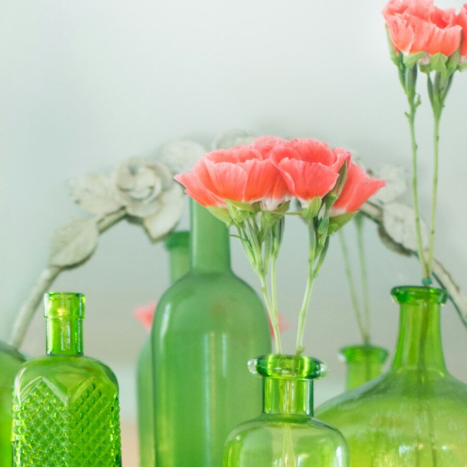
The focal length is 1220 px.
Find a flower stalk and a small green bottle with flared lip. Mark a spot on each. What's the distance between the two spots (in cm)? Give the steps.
Flower stalk: at (270, 198), depth ≈ 69.1 cm
Small green bottle with flared lip: at (65, 397), depth ≈ 73.2 cm
Offset across the image ≈ 16.8 cm
Depth offset = 73.2 - 69.1 = 4.1 cm
Distance = sqrt(offset across the image^2 + depth offset^2) = sqrt(16.8^2 + 4.1^2) = 17.3 cm
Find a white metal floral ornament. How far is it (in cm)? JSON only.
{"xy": [163, 216], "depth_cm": 94.5}
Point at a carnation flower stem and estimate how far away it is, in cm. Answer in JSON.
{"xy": [436, 184], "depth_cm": 81.0}
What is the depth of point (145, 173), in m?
0.952
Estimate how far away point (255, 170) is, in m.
0.686
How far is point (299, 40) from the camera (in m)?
0.994
